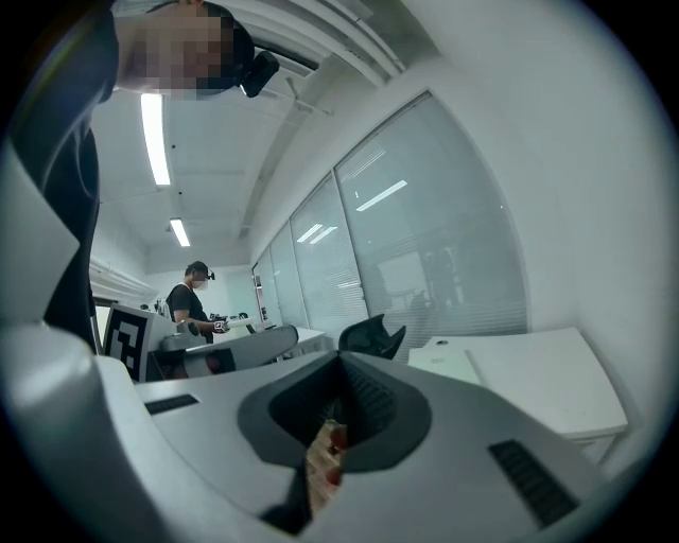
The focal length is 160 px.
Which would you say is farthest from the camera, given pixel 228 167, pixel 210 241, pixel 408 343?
pixel 210 241

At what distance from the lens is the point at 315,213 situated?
1.742 m

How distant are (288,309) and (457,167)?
2745mm

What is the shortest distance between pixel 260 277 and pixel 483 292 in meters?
4.135

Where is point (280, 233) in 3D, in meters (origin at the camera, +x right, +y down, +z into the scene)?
(-1.016, -0.664, 2.535)

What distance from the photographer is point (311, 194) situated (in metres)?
1.767

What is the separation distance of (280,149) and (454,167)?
2550 mm

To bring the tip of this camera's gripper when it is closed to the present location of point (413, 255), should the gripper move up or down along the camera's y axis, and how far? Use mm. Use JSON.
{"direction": "up", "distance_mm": 174}

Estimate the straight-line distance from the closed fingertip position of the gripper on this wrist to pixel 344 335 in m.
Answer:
0.712

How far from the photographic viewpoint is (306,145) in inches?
68.40

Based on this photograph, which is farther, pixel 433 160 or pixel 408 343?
pixel 408 343

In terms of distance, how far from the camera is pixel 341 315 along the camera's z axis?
1572 millimetres

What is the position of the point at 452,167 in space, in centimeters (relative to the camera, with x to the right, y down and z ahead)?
(64.0, -61.5, 71.1)

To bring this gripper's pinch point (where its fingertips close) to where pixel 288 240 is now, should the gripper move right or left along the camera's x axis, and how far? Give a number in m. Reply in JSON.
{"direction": "left", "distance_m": 0.802}

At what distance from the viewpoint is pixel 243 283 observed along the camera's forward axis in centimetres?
414.3

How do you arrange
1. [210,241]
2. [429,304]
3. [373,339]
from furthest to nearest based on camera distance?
[210,241] → [429,304] → [373,339]

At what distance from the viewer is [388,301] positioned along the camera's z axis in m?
1.169

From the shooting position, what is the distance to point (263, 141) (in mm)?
1728

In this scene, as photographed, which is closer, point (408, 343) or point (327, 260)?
point (408, 343)

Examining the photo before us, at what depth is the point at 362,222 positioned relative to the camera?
1.269 metres

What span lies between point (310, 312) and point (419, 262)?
1511mm

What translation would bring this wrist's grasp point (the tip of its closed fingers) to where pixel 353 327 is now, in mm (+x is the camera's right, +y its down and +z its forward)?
(68, 213, 660)

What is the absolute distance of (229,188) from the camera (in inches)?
98.15

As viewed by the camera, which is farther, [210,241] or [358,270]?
[210,241]

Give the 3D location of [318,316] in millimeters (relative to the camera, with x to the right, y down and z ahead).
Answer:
(-274, 524, 1892)

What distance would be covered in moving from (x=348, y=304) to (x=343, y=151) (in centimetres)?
146.3

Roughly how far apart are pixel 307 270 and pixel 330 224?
2.319ft
